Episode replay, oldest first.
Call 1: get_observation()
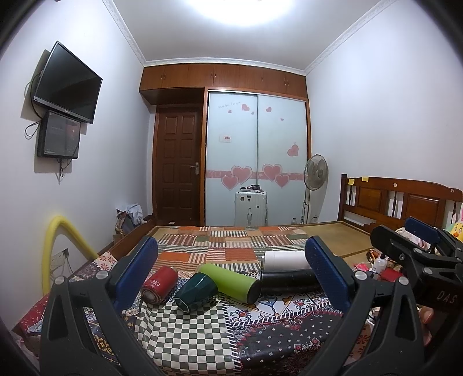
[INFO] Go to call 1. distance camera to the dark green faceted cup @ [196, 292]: 32 centimetres.
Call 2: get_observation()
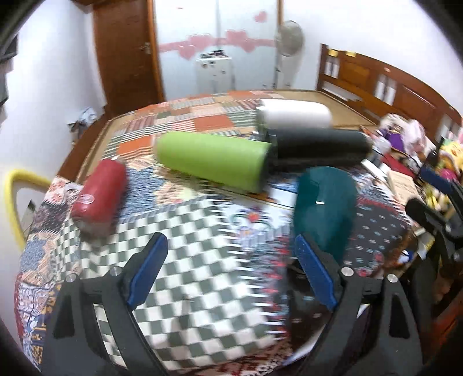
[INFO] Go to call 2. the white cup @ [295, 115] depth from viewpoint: 26 centimetres.
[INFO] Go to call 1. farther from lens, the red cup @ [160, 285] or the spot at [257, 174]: The spot at [257, 174].
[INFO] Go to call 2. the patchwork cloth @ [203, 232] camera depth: 19 centimetres.
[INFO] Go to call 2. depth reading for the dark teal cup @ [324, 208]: 13 centimetres.
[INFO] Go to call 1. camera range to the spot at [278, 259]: 44 centimetres.
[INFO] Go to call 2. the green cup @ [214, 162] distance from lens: 21 centimetres.
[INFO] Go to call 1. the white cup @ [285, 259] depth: 44 centimetres.
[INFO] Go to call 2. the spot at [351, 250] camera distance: 16 centimetres.
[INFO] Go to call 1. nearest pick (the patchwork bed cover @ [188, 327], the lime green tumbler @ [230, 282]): The patchwork bed cover.
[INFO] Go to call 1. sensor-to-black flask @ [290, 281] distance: 36 centimetres.
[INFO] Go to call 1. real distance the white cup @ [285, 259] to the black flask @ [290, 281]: 8 centimetres.
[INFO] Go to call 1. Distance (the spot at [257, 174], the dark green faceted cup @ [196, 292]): 213 centimetres.
